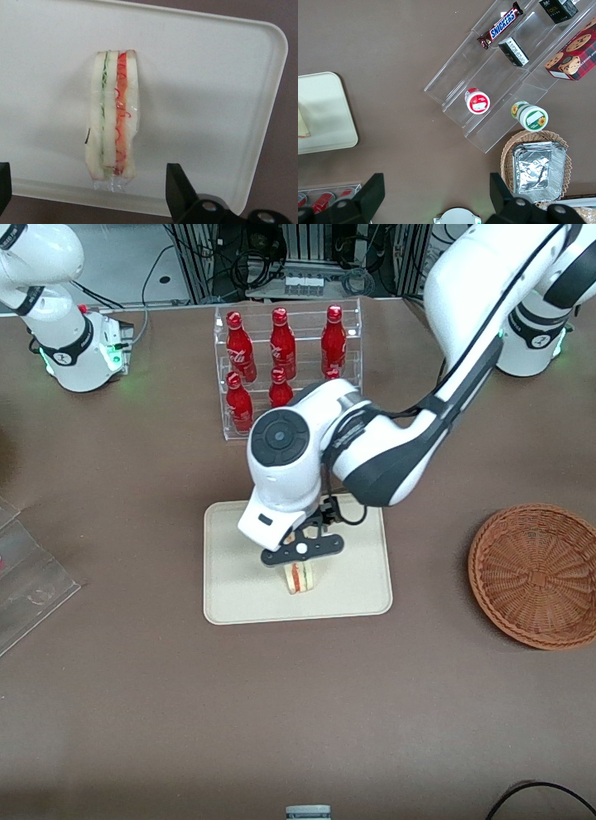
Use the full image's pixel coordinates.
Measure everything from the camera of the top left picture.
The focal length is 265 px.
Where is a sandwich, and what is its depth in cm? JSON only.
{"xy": [112, 119], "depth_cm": 28.6}
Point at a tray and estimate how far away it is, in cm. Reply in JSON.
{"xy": [26, 85], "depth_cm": 33.2}
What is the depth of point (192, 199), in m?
0.113
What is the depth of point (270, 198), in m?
0.351
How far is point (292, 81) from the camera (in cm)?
31.9
